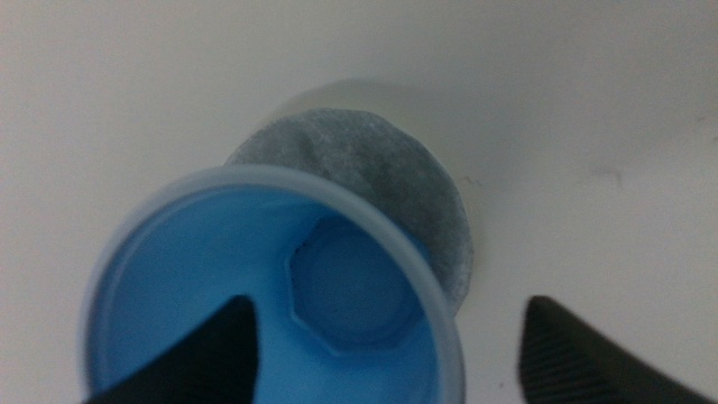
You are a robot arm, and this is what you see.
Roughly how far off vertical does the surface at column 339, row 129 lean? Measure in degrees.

64

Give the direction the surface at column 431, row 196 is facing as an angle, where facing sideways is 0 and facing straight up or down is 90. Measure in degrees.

87

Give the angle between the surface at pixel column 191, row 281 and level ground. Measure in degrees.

53

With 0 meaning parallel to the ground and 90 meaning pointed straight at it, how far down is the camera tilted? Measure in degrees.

78

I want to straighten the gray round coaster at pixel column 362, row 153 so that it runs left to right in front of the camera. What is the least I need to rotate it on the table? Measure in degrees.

32

